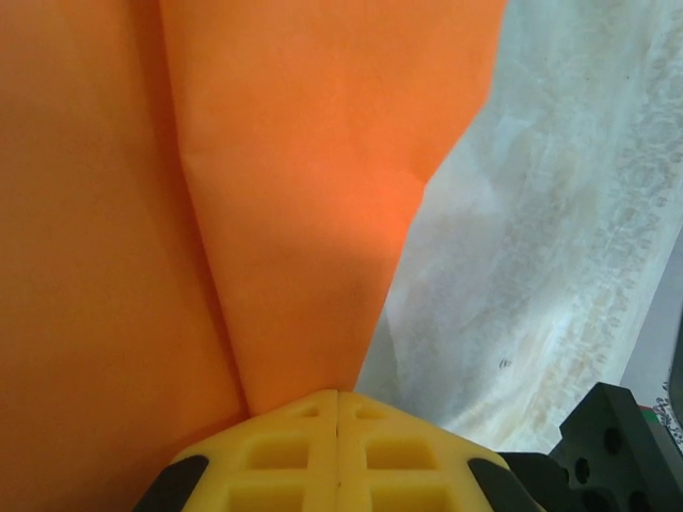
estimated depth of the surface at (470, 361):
0.152 meters.
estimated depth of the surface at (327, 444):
0.067 meters.
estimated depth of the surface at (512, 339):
0.179 meters.
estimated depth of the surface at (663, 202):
0.339 meters.
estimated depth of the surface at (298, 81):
0.063 meters.
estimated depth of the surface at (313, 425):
0.074 meters.
